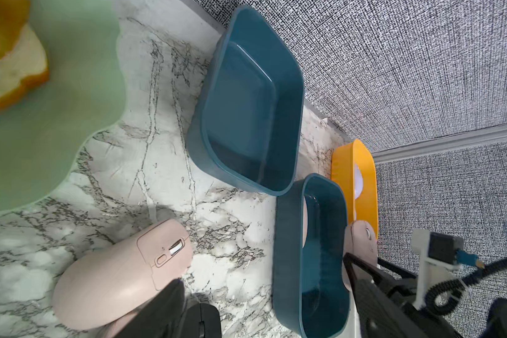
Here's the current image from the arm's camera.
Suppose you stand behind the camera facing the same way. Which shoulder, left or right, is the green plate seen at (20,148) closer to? left
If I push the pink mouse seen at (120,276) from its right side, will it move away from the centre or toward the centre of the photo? away from the centre
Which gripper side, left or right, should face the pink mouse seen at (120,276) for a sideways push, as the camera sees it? left
